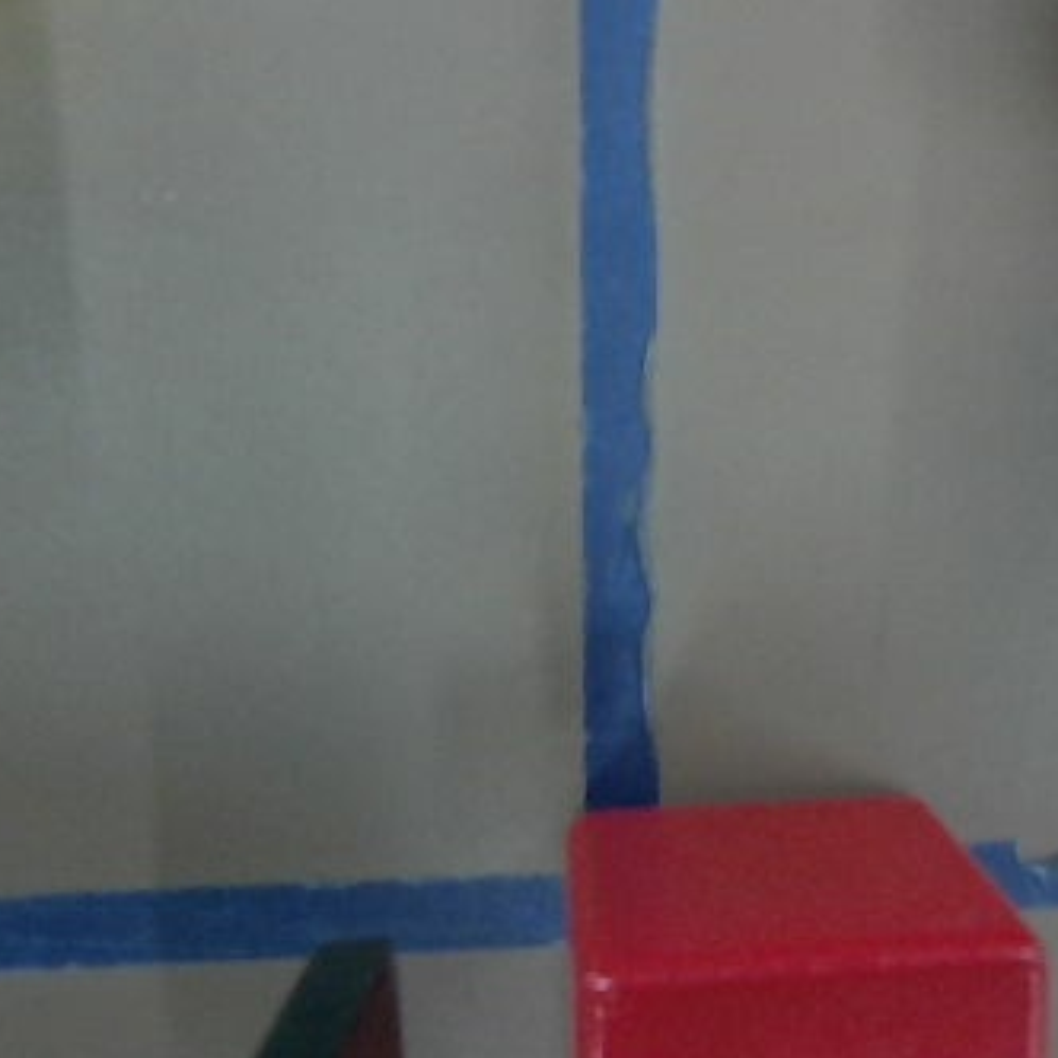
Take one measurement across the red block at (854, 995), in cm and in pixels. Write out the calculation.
True size ≈ 4.9 cm
Endpoints: (578, 995), (1043, 995)
Size in pixels = 1043 - 578 = 465 px
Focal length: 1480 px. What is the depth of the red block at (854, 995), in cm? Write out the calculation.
Depth = focal length · true size / size in pixels = 1480 · 4.9 / 465 = 15.6 cm
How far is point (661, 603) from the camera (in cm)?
19.5
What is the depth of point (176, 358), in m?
0.184
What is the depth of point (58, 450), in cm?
18.3
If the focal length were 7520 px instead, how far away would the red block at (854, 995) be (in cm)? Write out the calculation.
Depth = focal length · true size / size in pixels = 7520 · 4.9 / 465 = 79.2 cm
